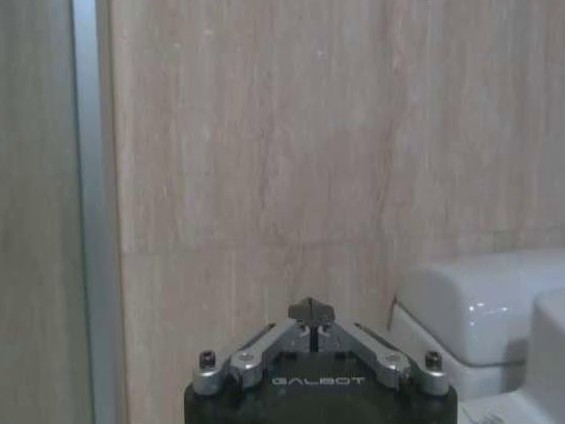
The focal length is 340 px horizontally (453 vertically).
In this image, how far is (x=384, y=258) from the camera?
1.532 feet

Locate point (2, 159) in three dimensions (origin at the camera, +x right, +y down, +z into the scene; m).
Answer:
(-0.295, -0.042, 0.366)

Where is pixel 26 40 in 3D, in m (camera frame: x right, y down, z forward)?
(-0.247, -0.125, 0.333)

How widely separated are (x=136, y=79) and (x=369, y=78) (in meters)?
0.29

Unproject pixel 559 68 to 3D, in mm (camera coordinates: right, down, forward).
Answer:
(462, -180, 538)

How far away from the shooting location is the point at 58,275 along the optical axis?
1.184 feet

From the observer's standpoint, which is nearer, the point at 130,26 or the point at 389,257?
the point at 130,26

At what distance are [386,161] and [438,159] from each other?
0.288 feet

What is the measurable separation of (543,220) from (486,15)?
27.1 cm

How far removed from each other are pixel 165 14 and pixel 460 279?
40.9cm

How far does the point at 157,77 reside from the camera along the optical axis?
38.8 cm

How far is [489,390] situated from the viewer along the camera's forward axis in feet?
1.15

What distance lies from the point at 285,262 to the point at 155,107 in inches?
8.09

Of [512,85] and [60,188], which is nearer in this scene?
[60,188]

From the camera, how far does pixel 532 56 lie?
1.718ft

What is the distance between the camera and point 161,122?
0.39 metres

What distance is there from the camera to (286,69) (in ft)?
1.39

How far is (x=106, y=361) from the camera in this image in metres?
0.38

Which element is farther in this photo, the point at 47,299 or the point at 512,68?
the point at 512,68

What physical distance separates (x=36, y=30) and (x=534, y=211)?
0.69 m

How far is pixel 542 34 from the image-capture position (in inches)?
20.74
